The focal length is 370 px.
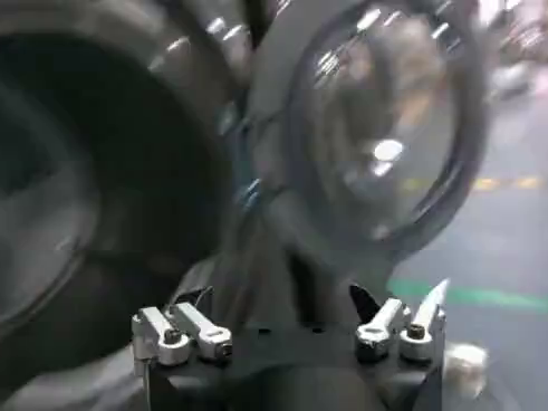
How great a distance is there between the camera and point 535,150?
2135mm

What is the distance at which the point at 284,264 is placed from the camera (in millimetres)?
727

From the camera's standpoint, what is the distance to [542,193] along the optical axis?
154.6 centimetres

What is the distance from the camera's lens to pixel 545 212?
1.398 meters

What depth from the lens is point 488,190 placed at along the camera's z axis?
5.592 ft
